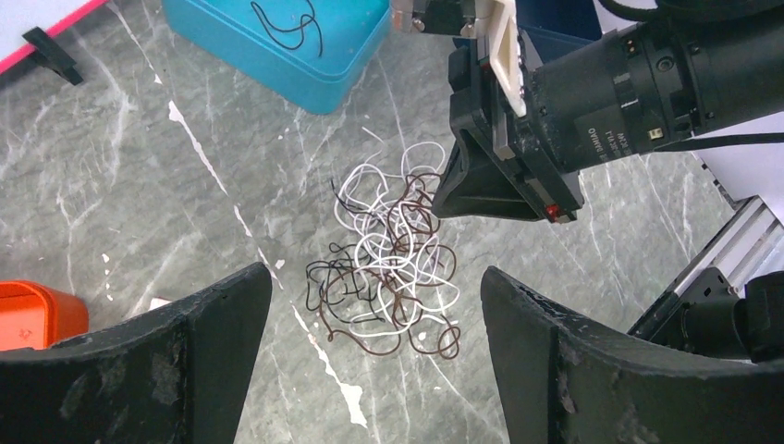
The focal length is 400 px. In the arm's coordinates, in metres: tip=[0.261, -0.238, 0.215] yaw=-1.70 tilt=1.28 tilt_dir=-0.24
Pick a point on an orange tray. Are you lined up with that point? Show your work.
Orange tray: at (30, 327)
Spot straight below the gripper: (302, 330)
Offset right in the picture ≈ -0.186 m
Offset up in the picture ≈ -0.008 m
Picture right, in the arm's axes = (cos(yaw), sin(yaw)) = (cos(-1.70), sin(-1.70)) = (-0.129, -0.992)
Picture up, in the arm's axes = (-sin(yaw), cos(yaw)) = (0.992, -0.129)
Move = offset right × picture right + offset up × picture up = -0.186 × (-0.129, -0.992) + (-0.008) × (0.992, -0.129) = (0.016, 0.186) m
New position = tip + move = (0.261, -0.238) + (0.016, 0.186) = (0.277, -0.052) m
Distance to move = √(0.016² + 0.186²) = 0.187 m
Lined up (within 0.02 m)? 0.187 ≥ 0.02, so no
